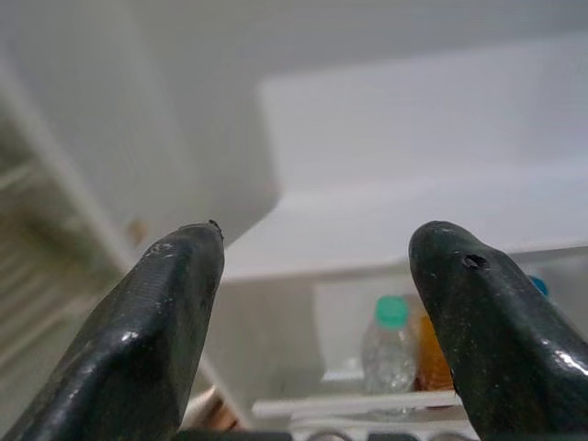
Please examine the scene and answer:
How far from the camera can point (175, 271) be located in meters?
0.069

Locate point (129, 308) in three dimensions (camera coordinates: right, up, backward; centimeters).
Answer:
(-2.7, -1.4, -6.0)

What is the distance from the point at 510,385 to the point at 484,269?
0.020 m

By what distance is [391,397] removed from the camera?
1.371ft

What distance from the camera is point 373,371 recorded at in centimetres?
44.4

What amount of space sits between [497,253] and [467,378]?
2.6cm

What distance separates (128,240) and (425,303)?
223 millimetres

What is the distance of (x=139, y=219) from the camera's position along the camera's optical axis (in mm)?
269

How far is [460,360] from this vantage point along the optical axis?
0.248ft

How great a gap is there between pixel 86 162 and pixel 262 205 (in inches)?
5.63

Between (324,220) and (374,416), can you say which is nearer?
(324,220)

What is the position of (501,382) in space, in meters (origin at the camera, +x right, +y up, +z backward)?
(0.036, -0.028, -0.063)

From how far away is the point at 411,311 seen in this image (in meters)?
0.388

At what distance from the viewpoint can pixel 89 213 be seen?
228 mm

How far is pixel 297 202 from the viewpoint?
1.050 ft

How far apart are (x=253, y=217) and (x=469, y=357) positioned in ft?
0.879

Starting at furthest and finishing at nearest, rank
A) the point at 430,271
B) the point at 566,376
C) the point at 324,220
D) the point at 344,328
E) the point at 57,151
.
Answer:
the point at 344,328, the point at 324,220, the point at 57,151, the point at 430,271, the point at 566,376

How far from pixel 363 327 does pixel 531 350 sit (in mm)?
382

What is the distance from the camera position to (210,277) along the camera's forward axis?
88 millimetres

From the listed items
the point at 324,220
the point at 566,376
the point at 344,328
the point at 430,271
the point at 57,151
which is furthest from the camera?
the point at 344,328

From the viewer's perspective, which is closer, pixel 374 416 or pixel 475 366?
pixel 475 366

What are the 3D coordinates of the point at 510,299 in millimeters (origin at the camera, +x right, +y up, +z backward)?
(37, -13, -63)

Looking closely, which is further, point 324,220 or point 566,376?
point 324,220
